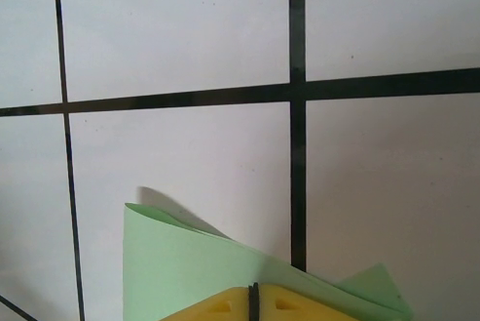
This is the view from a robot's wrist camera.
### If I'm looking through this camera, how far away is the green paper at pixel (180,264)?
111 mm.

### left or right of the jaws: the green paper at pixel (180,264)
Left.

